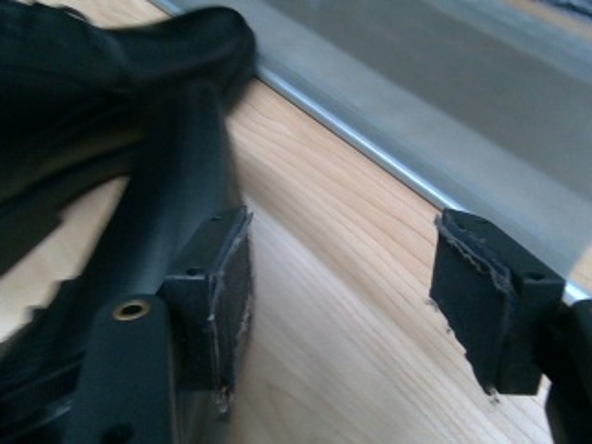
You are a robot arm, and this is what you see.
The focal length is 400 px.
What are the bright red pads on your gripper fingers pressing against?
The pads are black, not red, and nothing is between them.
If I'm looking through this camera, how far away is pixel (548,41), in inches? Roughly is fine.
about 15 in
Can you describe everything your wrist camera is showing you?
I see my two dark gripper fingers, with frayed pads, over a light wood-grain surface. A blurry, dark, rounded shape fills much of the left side. A grey panel or surface with a shiny metallic edge runs diagonally across the upper right.
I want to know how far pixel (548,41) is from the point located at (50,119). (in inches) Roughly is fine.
about 17 in
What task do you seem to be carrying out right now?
Unclear; my gripper is open and empty over a wood-grain surface.
